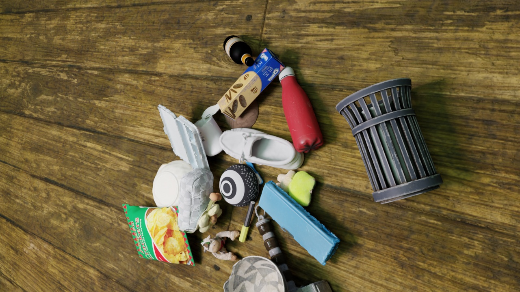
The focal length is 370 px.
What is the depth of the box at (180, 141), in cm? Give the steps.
Edge pixels: (158, 105), (208, 170)
Actual size parallel to the image plane ~ 24.3 cm
Size in pixels = sqrt((208 - 158)**2 + (170 - 105)**2) = 82 px
Distance from the camera = focal length * actual size / size in pixels = 370 * 24.3 / 82 = 109.6 cm
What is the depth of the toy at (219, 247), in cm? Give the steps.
Edge pixels: (200, 243), (239, 233)
Actual size parallel to the image plane ~ 11.3 cm
Size in pixels = sqrt((239 - 200)**2 + (243 - 233)**2) = 40 px
Distance from the camera = focal length * actual size / size in pixels = 370 * 11.3 / 40 = 104.5 cm
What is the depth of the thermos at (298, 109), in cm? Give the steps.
Edge pixels: (286, 66), (313, 149)
Actual size parallel to the image plane ~ 22.6 cm
Size in pixels = sqrt((313 - 286)**2 + (149 - 66)**2) = 87 px
Distance from the camera = focal length * actual size / size in pixels = 370 * 22.6 / 87 = 96.1 cm
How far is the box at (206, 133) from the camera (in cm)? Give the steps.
Edge pixels: (207, 107), (212, 156)
Actual size parallel to the image plane ~ 14.5 cm
Size in pixels = sqrt((212 - 207)**2 + (156 - 107)**2) = 49 px
Distance from the camera = focal length * actual size / size in pixels = 370 * 14.5 / 49 = 109.5 cm
